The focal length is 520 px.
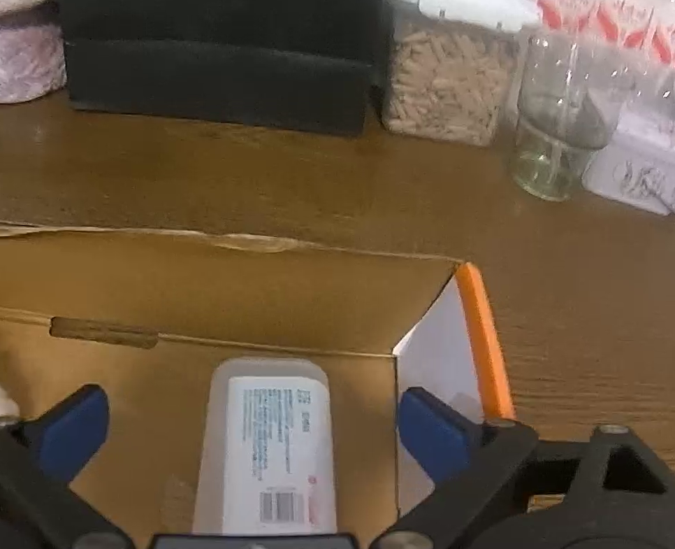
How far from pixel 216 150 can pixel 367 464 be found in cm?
25.7

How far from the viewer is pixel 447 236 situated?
0.338 metres

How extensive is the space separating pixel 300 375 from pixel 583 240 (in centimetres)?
27.5

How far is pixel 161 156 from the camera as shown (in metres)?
0.363

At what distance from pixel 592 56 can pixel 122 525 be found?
459mm

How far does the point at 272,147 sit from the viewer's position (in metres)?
0.387

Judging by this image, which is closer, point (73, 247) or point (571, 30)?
point (73, 247)

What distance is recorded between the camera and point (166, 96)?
1.279ft

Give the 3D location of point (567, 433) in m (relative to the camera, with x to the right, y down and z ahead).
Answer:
(0.121, 0.080, 0.242)

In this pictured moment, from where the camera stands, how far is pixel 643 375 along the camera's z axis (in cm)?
27.4

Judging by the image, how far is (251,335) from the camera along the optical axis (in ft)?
0.810

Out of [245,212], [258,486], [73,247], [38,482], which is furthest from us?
[245,212]

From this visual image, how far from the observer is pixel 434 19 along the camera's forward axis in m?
0.341

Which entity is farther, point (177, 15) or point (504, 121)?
point (504, 121)

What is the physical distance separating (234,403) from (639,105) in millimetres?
442

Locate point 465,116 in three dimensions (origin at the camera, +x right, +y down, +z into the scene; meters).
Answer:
(0.107, -0.126, 0.401)

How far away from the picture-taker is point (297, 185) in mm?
356

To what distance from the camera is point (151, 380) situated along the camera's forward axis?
231 mm

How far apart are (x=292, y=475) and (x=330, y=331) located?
105 mm

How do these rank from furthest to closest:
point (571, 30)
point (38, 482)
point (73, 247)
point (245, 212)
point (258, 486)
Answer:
point (571, 30)
point (245, 212)
point (73, 247)
point (258, 486)
point (38, 482)

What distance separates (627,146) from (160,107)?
389 millimetres

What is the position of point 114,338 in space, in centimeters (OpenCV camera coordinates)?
(-11.1, 3.3, 24.3)
